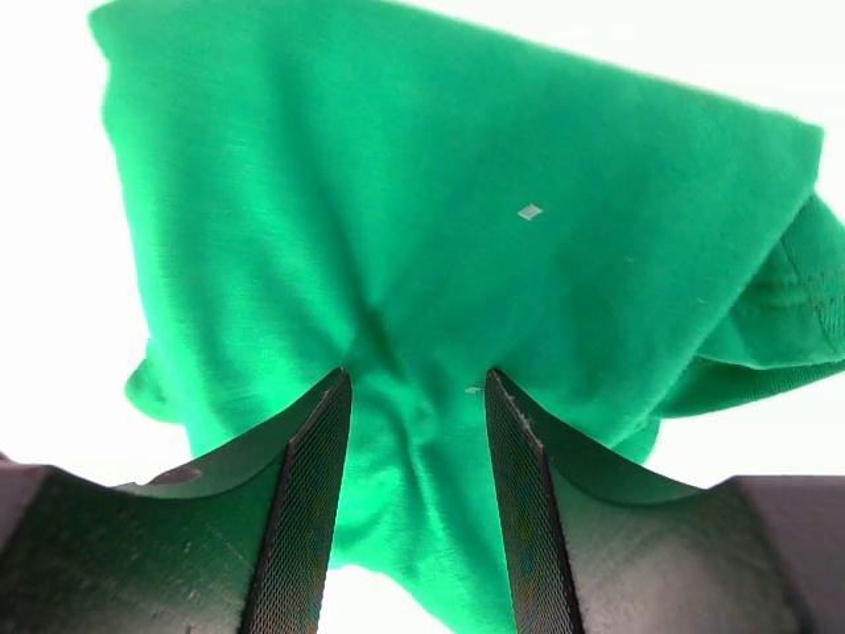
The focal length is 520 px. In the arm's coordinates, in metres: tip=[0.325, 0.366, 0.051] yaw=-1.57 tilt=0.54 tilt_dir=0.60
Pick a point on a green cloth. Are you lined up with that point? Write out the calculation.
Green cloth: pixel (333, 161)
Spot straight below the gripper: (414, 378)
Gap right in the picture: about -0.018 m
Gap up in the picture: about 0.061 m
Picture right, in the arm's axes = (cos(yaw), sin(yaw)) = (cos(-1.57), sin(-1.57)) = (0.001, -1.000)
Picture up, in the arm's axes = (-sin(yaw), cos(yaw)) = (1.000, 0.001)
Move = gap right * picture right + gap up * picture up = -0.018 * (0.001, -1.000) + 0.061 * (1.000, 0.001) = (0.061, 0.018) m
Goal = tip + move = (0.325, 0.366) + (0.061, 0.018) = (0.386, 0.384) m
Distance to move = sqrt(0.061^2 + 0.018^2) = 0.064 m
Lined up (within 0.02 m)? 0.064 >= 0.02, so no
